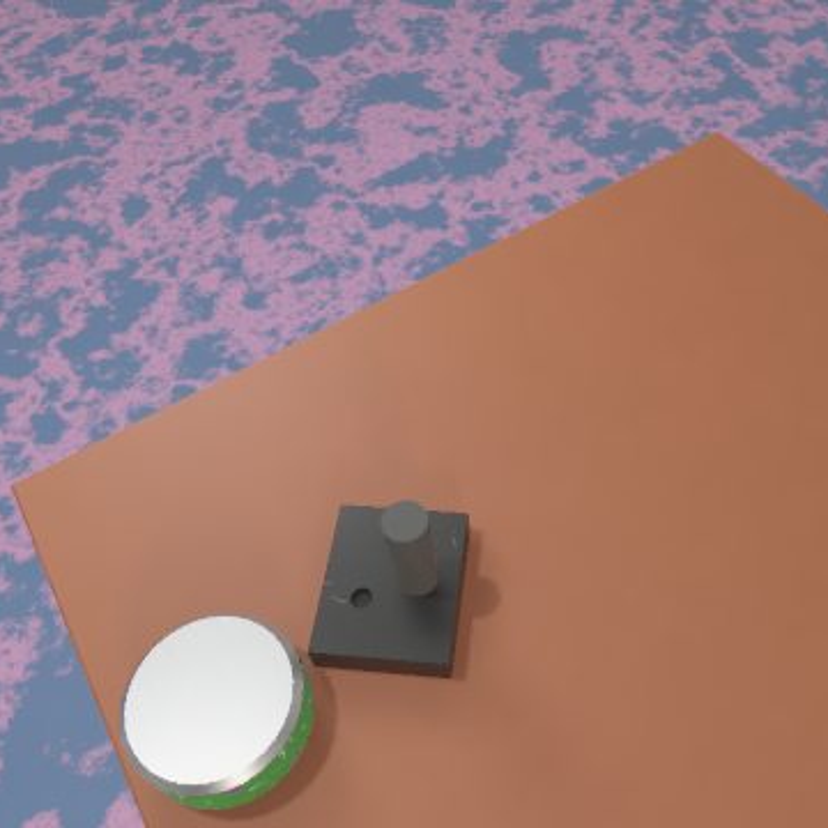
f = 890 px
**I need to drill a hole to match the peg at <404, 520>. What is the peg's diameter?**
roughly 22 mm

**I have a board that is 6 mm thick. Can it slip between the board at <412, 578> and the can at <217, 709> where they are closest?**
no

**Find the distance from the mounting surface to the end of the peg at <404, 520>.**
roughly 58 mm

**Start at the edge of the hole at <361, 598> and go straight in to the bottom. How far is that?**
roughly 6 mm

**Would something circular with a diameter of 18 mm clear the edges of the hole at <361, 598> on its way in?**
no

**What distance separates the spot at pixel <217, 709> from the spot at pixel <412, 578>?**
roughly 106 mm

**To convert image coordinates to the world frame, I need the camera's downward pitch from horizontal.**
roughly 53 deg

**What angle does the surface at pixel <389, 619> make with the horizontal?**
roughly 0 deg

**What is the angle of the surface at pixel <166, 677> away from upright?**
roughly 90 deg

